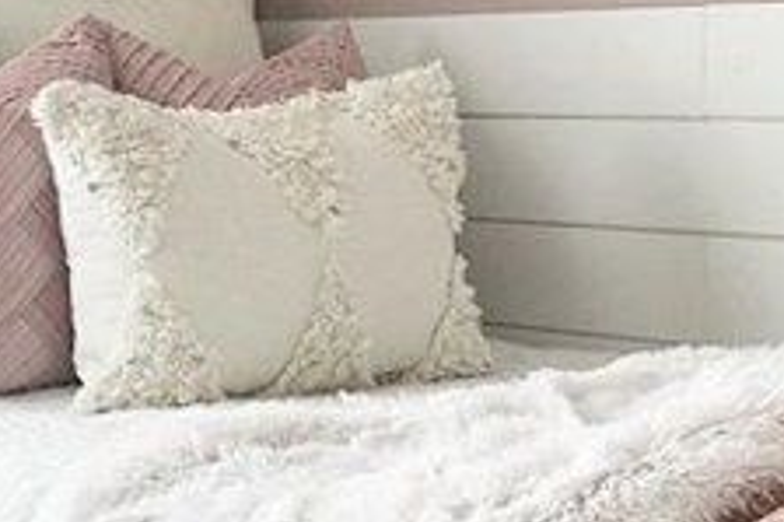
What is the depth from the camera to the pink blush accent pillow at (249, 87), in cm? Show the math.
Edges: (108, 67), (363, 64)
Physical size across the view: about 27.4 cm
Apparent size = sqrt((363 - 108)^2 + (67 - 64)^2) = 255 px
Focal length: about 2510 px
Distance from the camera = focal length * physical size / apparent size = 2510 * 27.4 / 255 = 269.7 cm
